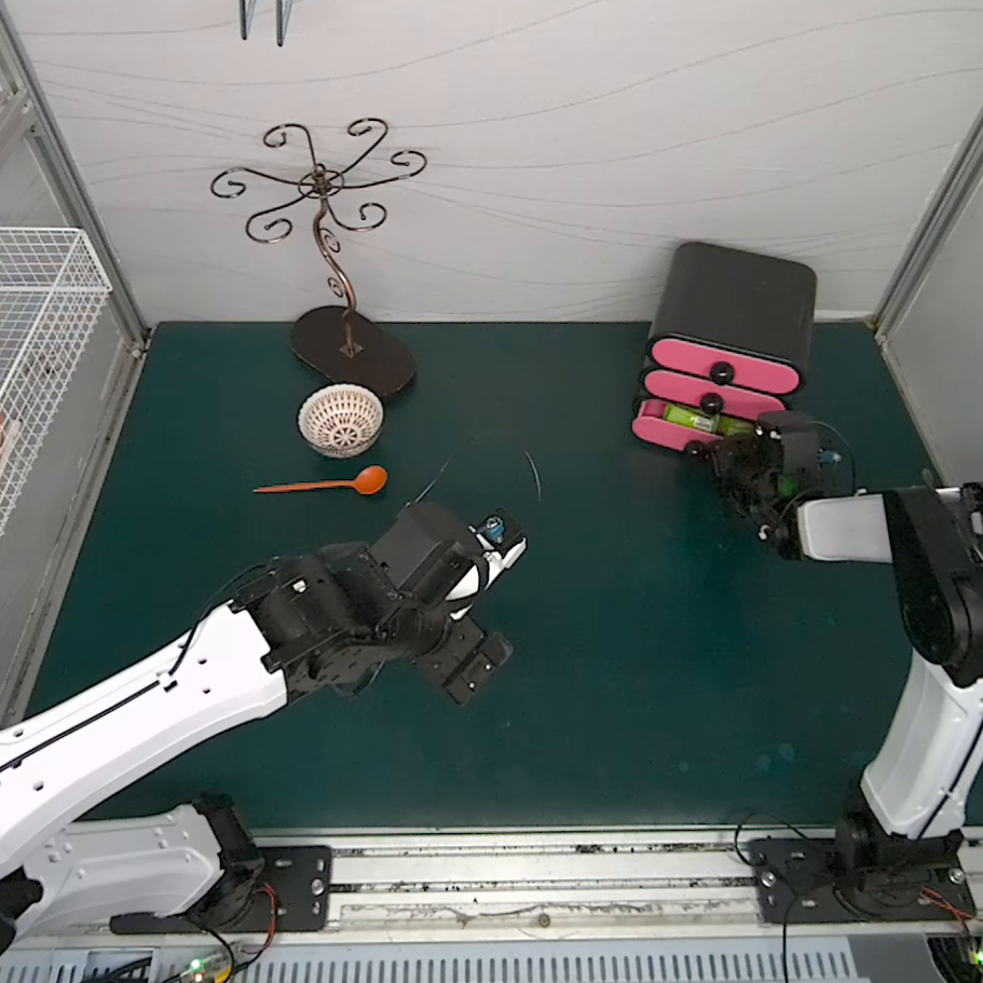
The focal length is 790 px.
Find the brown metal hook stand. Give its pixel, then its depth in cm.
(335, 345), 119.4 cm
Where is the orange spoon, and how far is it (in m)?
(372, 480), 1.045 m
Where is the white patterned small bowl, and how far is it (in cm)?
(340, 422), 110.4 cm
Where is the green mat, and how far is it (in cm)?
(653, 684), 89.2 cm
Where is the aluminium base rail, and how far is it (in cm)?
(551, 884), 76.8 cm
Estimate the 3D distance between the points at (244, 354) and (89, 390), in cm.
23.8
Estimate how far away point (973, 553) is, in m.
0.594
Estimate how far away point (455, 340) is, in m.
1.206
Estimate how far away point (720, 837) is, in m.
0.803
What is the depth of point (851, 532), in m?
0.681
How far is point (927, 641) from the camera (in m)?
0.550
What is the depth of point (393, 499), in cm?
106.5
